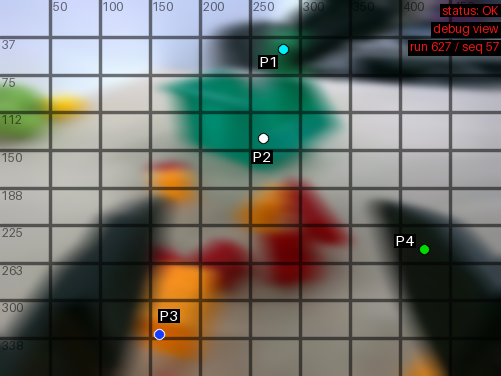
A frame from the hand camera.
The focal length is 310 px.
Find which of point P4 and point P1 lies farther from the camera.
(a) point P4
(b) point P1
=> (b)
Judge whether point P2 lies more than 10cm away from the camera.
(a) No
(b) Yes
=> (b)
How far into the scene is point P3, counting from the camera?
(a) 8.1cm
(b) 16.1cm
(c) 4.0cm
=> (b)
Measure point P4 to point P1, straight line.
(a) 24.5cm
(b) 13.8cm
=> (a)
